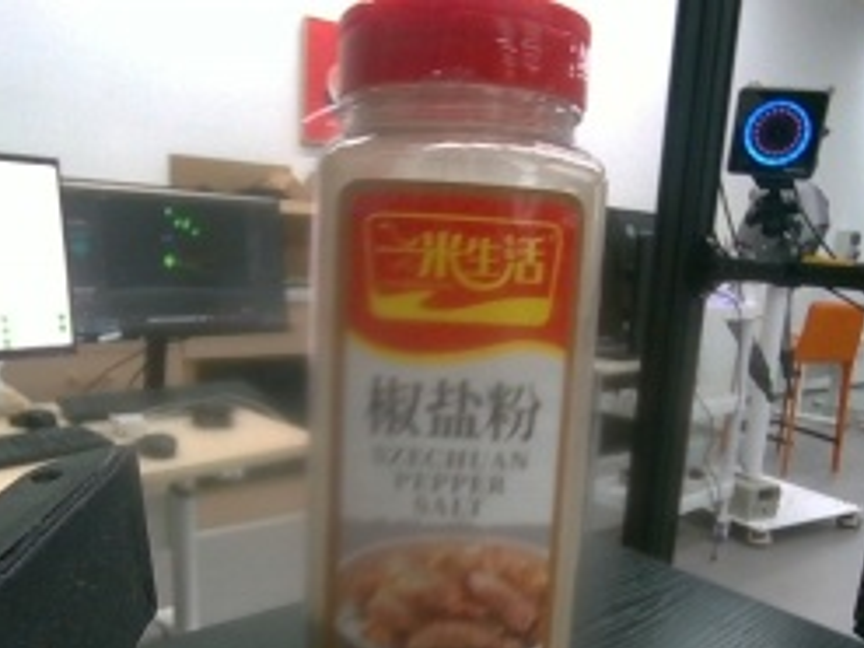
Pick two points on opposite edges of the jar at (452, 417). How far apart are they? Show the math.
Actual size ≈ 6.7 cm
Opposite edges: (314, 413), (590, 421)
Size in pixels = sqrt((590 - 314)^2 + (421 - 413)^2) = 276 px
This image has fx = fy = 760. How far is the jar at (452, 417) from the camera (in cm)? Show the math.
Distance = focal length * actual size / size in pixels = 760 * 6.7 / 276 = 18.4 cm
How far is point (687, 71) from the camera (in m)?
1.311
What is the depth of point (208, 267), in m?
1.670
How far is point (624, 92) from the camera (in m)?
4.009
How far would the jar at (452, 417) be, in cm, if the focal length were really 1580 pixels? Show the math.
Distance = focal length * actual size / size in pixels = 1580 * 6.7 / 276 = 38.4 cm
